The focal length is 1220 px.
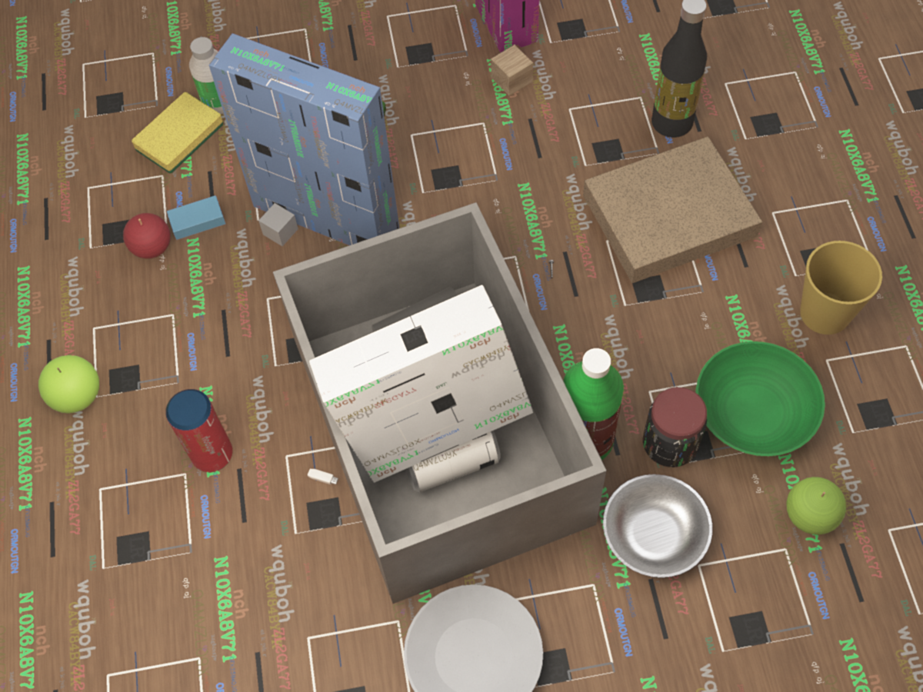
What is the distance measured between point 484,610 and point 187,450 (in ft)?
1.317

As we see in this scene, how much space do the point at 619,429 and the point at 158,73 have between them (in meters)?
0.881

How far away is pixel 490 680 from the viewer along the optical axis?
1.375 metres

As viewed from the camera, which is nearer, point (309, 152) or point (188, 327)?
point (309, 152)

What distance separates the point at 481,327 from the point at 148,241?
56.7cm

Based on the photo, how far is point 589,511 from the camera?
4.626 feet

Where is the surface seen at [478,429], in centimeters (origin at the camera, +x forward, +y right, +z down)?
(140.8, 1.9, 9.6)

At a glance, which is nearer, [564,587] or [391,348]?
[391,348]

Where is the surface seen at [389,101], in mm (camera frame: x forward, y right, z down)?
(1781, -105, -357)

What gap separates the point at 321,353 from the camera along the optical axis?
5.193 feet

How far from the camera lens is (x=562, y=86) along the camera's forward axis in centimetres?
178.4

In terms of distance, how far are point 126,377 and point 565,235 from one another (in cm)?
61.3

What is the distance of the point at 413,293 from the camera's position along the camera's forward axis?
62.52 inches

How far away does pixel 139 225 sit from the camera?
1.622 meters

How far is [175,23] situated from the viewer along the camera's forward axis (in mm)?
1867

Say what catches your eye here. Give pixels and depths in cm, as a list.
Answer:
- can (199, 430): 140.5 cm
- cup (838, 281): 157.7 cm

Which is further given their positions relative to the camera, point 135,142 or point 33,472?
point 135,142

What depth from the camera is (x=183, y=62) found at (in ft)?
6.002
